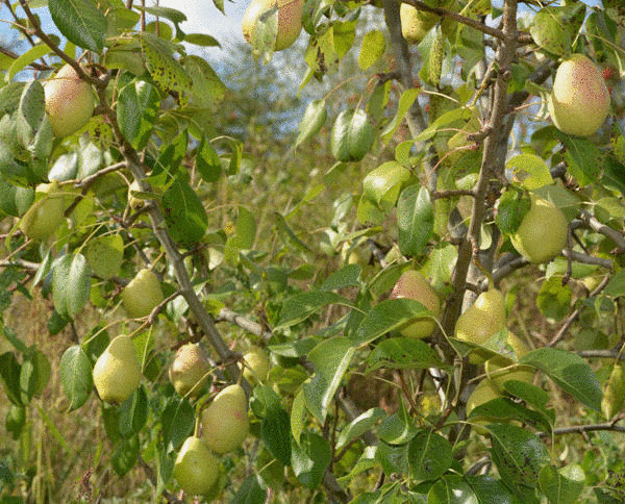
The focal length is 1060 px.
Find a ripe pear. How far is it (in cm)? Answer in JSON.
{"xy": [578, 97], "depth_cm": 108.6}
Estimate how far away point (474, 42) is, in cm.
137.3
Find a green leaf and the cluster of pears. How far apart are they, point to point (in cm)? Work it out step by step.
Green leaf: at (568, 374), depth ≈ 99.5 cm
Cluster of pears: at (213, 422), depth ≈ 126.4 cm
Offset in the image plane ≈ 37.0 cm
Depth offset = 126.4 − 99.5 = 26.9 cm
Distance = √(offset in the image plane² + depth offset²) = √(37.0² + 26.9²) = 45.7 cm
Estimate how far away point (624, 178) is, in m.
1.296
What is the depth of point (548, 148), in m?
1.521
